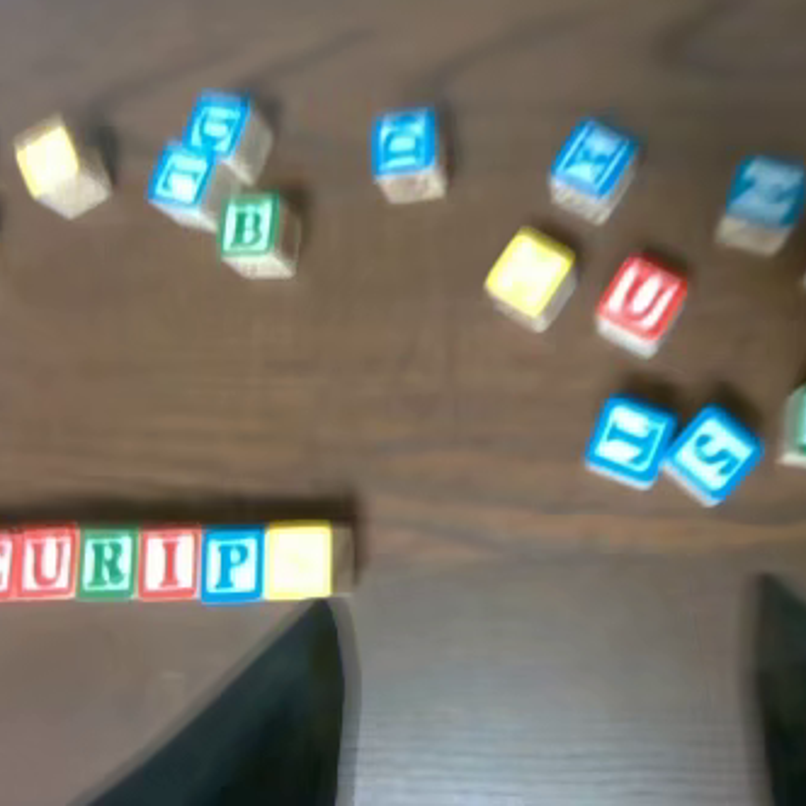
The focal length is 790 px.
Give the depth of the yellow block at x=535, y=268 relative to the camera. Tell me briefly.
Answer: 0.360 m from the camera.
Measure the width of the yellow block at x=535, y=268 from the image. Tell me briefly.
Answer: 0.031 m, roughly.
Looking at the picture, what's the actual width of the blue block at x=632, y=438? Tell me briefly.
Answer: Just about 0.031 m.
